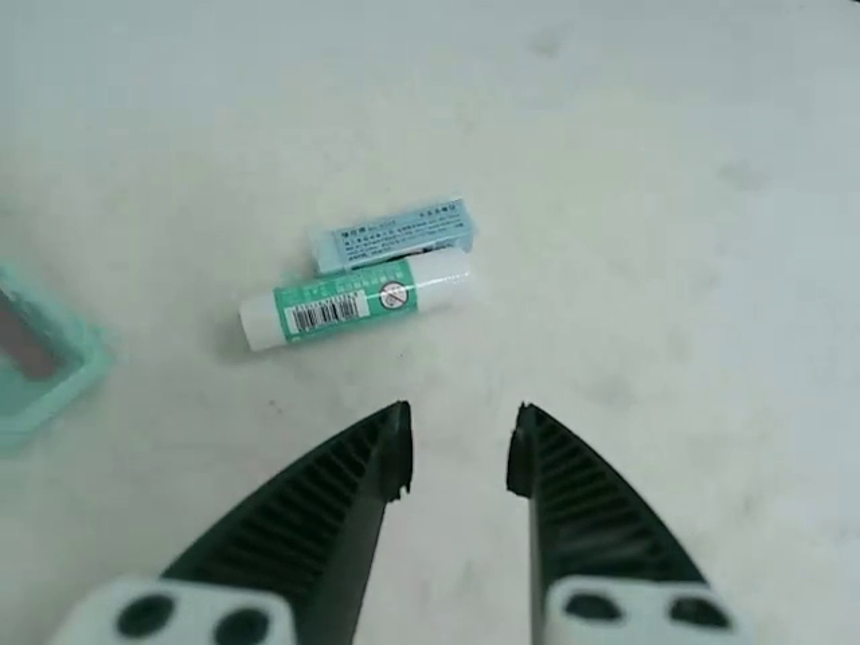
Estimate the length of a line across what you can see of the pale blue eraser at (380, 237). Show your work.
True size ~ 6.1 cm
Edges: (310, 249), (472, 223)
Apparent size = sqrt((472 - 310)**2 + (249 - 223)**2) = 164 px
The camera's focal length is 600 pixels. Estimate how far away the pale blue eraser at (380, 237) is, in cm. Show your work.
Depth = focal length * true size / apparent size = 600 * 6.1 / 164 = 22.3 cm
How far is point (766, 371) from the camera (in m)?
0.24
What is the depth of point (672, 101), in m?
0.29
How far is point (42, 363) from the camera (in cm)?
21.8
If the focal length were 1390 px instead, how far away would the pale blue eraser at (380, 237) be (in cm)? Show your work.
Depth = focal length * true size / apparent size = 1390 * 6.1 / 164 = 51.7 cm
